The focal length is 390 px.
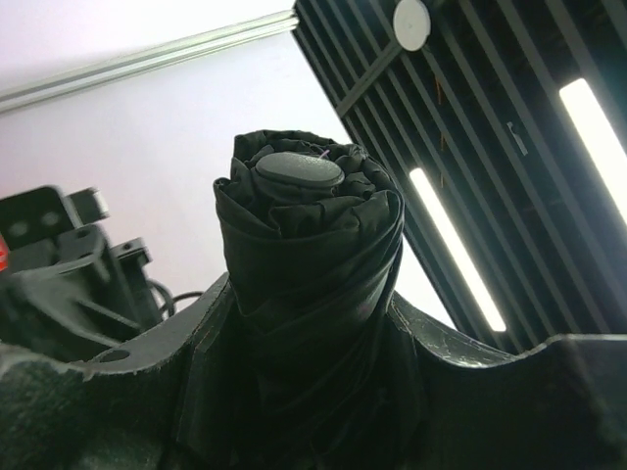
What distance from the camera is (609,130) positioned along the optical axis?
4.978ft

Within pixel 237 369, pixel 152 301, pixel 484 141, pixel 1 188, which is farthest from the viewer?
pixel 484 141

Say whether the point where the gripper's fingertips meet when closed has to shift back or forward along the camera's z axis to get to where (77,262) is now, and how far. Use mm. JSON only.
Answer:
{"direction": "forward", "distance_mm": 28}

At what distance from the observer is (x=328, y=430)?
0.337ft

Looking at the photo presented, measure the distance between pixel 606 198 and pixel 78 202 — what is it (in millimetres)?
2016

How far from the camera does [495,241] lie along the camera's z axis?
2.288 metres

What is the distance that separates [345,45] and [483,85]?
0.985m

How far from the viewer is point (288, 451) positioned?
0.104m

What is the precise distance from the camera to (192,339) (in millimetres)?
84

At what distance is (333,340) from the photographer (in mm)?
95

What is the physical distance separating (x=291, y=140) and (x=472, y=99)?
2.144 m

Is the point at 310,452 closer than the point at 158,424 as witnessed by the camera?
No

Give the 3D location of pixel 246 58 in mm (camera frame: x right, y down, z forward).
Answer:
(-153, -403, 861)

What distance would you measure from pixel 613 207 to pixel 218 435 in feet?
6.765

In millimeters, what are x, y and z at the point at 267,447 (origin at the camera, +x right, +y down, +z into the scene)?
(-13, 59, 106)

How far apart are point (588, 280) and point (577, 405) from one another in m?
2.290

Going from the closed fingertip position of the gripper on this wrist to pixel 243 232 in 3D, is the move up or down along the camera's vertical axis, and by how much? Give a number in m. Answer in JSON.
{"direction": "up", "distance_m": 0.019}

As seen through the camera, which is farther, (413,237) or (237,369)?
(413,237)

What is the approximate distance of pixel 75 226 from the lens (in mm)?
247

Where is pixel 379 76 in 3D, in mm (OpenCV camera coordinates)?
(393, -966, 2309)

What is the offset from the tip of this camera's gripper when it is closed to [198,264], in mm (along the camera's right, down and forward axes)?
(-220, 35, 592)

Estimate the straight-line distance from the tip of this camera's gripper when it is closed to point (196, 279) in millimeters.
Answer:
630

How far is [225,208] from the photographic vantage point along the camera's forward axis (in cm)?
9.4

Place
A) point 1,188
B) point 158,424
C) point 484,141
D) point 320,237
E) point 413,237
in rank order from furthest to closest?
1. point 413,237
2. point 484,141
3. point 1,188
4. point 320,237
5. point 158,424

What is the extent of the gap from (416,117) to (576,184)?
90.2 cm

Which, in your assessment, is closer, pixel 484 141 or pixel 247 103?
pixel 247 103

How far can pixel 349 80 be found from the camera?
8.319 ft
